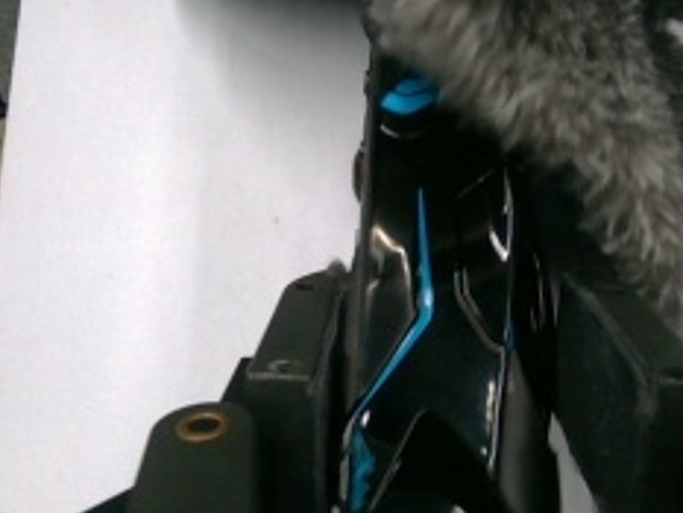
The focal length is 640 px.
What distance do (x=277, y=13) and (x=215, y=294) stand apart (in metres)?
0.082

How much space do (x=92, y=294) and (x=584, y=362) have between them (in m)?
0.114

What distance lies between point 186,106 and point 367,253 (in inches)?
3.97

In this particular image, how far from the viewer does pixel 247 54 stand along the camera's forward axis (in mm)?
174

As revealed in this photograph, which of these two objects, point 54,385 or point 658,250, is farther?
point 54,385

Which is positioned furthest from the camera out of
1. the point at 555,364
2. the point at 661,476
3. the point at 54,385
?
the point at 54,385

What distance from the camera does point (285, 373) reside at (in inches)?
2.80

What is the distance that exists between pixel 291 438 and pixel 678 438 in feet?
0.137

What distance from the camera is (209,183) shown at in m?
0.160

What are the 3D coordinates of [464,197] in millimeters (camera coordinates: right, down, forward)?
(17, -8, 88)

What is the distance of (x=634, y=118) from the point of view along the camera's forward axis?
0.096 metres

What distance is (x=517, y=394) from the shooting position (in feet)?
0.252

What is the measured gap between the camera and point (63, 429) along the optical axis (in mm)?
141

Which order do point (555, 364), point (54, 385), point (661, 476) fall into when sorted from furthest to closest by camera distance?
point (54, 385), point (555, 364), point (661, 476)

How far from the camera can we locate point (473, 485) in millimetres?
70

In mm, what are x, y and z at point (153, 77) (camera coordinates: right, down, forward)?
(-49, -47, 172)

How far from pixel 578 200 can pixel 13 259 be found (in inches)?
5.05

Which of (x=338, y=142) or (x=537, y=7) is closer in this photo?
(x=537, y=7)

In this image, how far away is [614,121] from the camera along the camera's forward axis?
0.094m

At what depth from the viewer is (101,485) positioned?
0.447 ft

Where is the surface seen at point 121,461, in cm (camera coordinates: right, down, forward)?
(-4.6, 4.4, 13.8)

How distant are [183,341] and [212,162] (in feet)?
0.150

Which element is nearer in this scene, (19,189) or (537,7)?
(537,7)
